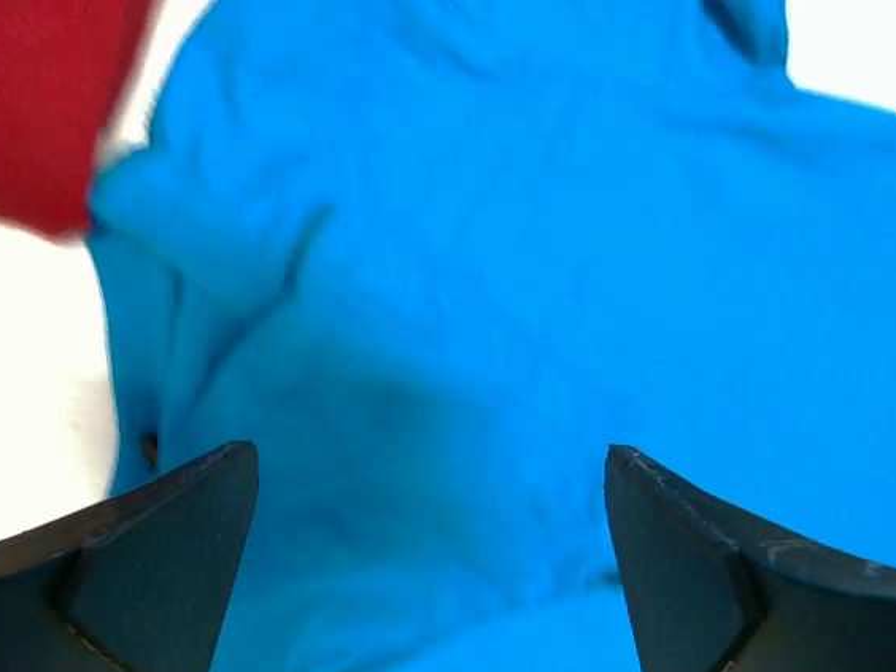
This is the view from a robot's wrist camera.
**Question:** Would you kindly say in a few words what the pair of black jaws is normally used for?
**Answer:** Gripping and holding things

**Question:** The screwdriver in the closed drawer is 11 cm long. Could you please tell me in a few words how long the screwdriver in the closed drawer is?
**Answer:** 11 cm

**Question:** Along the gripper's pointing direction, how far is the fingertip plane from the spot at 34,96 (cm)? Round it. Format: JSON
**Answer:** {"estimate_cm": 9}

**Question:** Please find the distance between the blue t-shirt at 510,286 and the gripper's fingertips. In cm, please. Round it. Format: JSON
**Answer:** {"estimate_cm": 11}

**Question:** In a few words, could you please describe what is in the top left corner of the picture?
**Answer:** A red, fabric-like item

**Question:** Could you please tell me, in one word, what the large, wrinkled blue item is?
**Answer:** Cloth

